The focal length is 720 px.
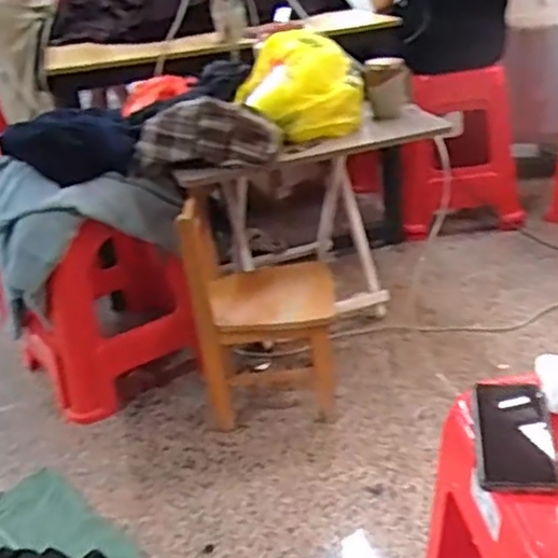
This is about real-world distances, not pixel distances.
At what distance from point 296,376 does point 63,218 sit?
646 millimetres

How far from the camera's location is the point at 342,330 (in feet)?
6.10

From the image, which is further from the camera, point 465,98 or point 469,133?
point 469,133

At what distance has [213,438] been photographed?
1.54m

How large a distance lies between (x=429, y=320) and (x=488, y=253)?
1.631ft

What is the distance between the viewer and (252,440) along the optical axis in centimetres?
153.4

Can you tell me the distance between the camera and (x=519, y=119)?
2.52m

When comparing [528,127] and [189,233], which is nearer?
[189,233]

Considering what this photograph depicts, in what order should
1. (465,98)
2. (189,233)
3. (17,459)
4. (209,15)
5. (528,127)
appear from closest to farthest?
1. (189,233)
2. (17,459)
3. (209,15)
4. (465,98)
5. (528,127)

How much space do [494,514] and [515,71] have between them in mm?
2065

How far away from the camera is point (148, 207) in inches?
64.49

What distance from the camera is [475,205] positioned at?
227.0 centimetres

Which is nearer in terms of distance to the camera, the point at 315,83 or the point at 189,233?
the point at 189,233

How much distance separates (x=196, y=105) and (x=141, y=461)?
0.74 metres

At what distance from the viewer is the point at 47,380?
180.2cm

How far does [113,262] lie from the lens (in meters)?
1.96

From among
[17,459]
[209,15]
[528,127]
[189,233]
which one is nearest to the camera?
[189,233]

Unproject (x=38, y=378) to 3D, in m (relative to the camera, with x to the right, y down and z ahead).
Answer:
(-0.592, 0.245, 1.814)

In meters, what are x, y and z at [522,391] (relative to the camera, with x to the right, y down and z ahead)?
(0.285, 0.131, 0.842)

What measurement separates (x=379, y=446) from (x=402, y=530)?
0.716ft

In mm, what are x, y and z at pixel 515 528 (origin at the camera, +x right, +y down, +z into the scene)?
(216, 227, 662)

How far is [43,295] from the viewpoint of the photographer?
158.7cm

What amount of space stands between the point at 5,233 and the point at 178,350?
18.88 inches
